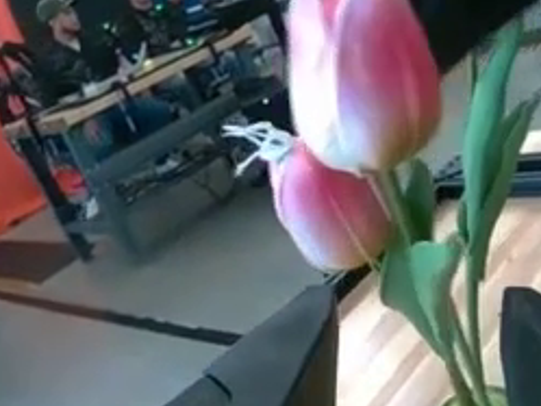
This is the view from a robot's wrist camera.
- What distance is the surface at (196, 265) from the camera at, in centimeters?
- The depth is 344.2 centimeters.
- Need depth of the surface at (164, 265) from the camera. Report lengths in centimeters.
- It's 360.9 centimeters away.
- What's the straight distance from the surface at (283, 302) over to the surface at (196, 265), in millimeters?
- Best guess: 793 millimeters.
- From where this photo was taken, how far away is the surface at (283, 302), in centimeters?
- 276.2 centimeters or so.
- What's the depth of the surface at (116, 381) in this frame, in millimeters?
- The depth is 2706 millimeters.
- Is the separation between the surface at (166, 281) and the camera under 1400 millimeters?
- No.
